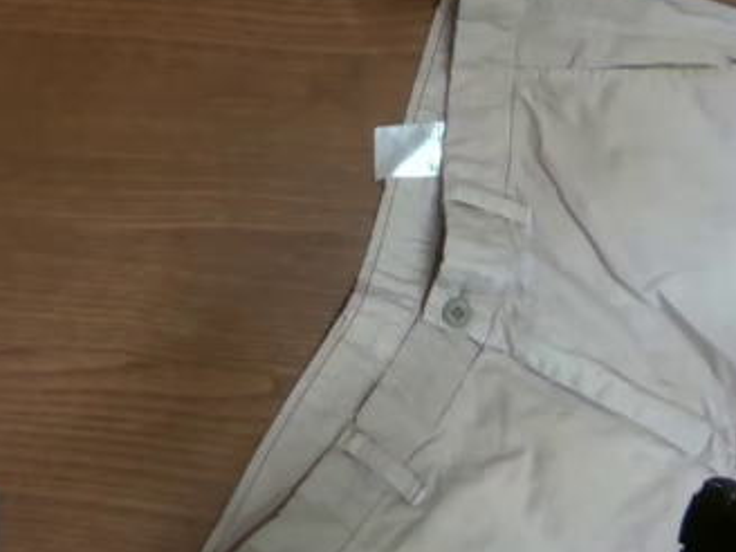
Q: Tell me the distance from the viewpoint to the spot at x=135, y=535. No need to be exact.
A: 41 cm
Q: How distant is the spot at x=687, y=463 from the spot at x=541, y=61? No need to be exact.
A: 26 cm
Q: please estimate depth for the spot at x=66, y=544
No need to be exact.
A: 41 cm
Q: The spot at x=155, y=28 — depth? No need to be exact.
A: 47 cm
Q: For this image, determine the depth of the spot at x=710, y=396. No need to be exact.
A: 43 cm
